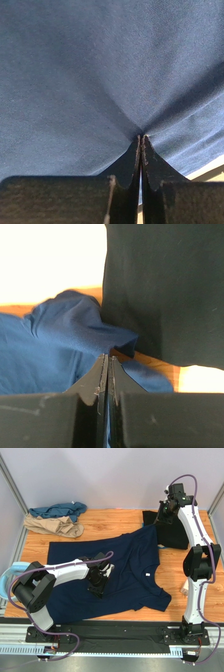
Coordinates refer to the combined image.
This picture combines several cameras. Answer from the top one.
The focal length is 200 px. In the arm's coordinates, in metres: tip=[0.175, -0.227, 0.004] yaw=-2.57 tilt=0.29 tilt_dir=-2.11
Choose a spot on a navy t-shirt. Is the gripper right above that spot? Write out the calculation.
Navy t-shirt: at (80, 70)
Spot straight below the gripper: (140, 139)
Error right in the picture ≈ -0.031 m
Error up in the picture ≈ 0.065 m
Picture right, in the arm's axes = (cos(yaw), sin(yaw)) = (cos(-2.57), sin(-2.57)) = (-0.841, -0.541)
Picture up, in the arm's axes = (-sin(yaw), cos(yaw)) = (0.541, -0.841)
Move = error right × picture right + error up × picture up = -0.031 × (-0.841, -0.541) + 0.065 × (0.541, -0.841) = (0.061, -0.038) m
New position = tip + move = (0.175, -0.227) + (0.061, -0.038) = (0.236, -0.265) m
Length of the move = √(0.061² + (-0.038)²) = 0.072 m
Lined up (within 0.02 m)? 0.072 ≥ 0.02, so no
